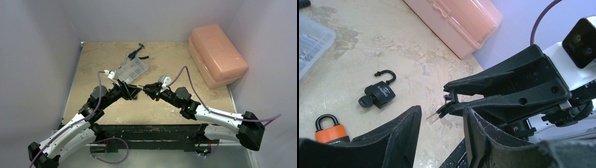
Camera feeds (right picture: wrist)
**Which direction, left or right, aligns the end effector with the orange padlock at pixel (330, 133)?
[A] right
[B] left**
B

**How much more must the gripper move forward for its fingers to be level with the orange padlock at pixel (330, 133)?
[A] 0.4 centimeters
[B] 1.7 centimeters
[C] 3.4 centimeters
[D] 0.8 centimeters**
C

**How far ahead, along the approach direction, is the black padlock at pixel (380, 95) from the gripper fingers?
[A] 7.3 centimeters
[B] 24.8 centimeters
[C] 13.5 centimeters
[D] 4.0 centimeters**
C

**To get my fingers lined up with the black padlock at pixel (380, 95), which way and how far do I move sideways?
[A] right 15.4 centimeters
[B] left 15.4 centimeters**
B

